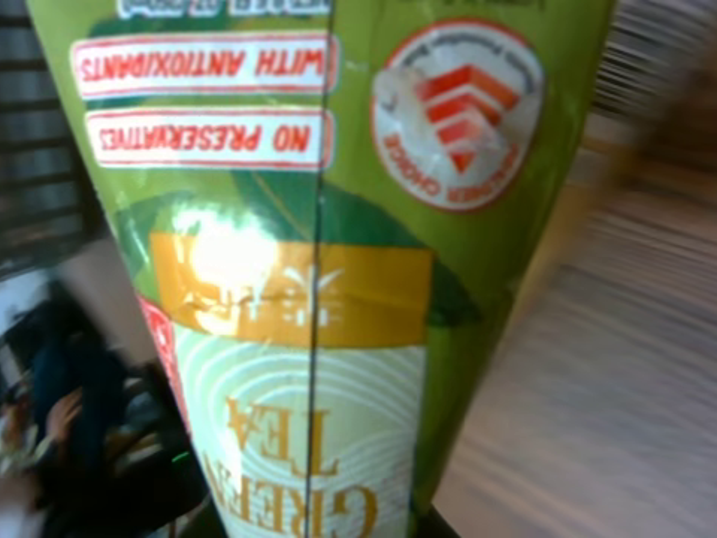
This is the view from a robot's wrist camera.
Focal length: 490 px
Query: How far does the spot at (218,257) lie from the point of view of this shot? Report lengths in cm. Digits only.
Result: 5.7
Query: Find the depth of the spot at (662,199). Report lengths in cm. Digits only.
Result: 14.2
Query: depth from camera for the spot at (637,217)
Report lengths in cm. Digits only.
Result: 14.8
Query: Does the gap between the lens and the spot at (374,434) exceed 11 cm?
Result: no
Query: Compare the depth of the spot at (681,411) and the spot at (487,452). Which is farther?
Result: spot at (487,452)
Query: Need depth of the spot at (622,24) from the camera. Report lengths in cm. Digits only.
Result: 13.7
